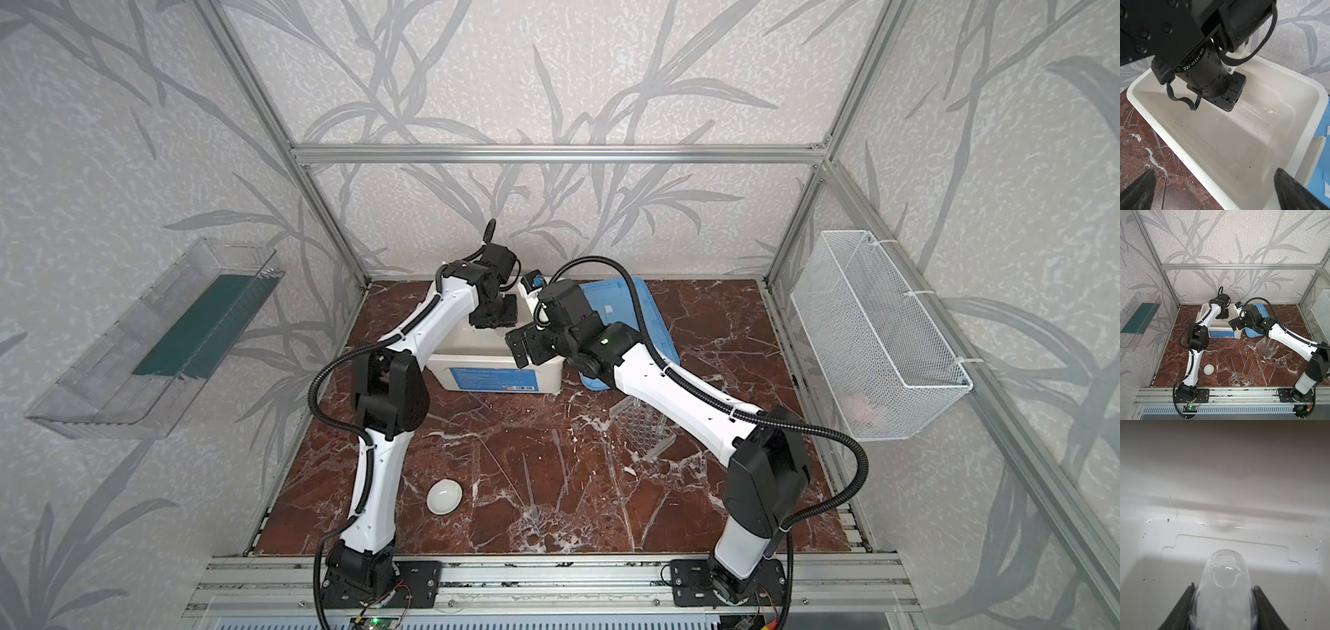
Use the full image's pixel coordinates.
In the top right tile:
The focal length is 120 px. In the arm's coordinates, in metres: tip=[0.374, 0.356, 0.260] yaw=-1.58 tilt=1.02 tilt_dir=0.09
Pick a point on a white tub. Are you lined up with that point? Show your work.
White tub: at (1295, 74)
Spot straight below the gripper: (1226, 179)
Error right in the picture ≈ 0.144 m
Error up in the picture ≈ 0.151 m
Picture right, in the arm's axes = (cos(yaw), sin(yaw)) = (cos(-1.58), sin(-1.58)) = (-0.009, -1.000)
Picture up, in the arm's axes = (-sin(yaw), cos(yaw)) = (1.000, -0.009)
Move = error right × picture right + error up × picture up = 0.144 × (-0.009, -1.000) + 0.151 × (1.000, -0.009) = (0.150, -0.145) m
New position = tip + move = (0.374, 0.356) + (0.150, -0.145) = (0.524, 0.211) m
Length of the move = √(0.150² + (-0.145)²) = 0.209 m
Lined up (within 0.02 m)? 0.209 ≥ 0.02, so no
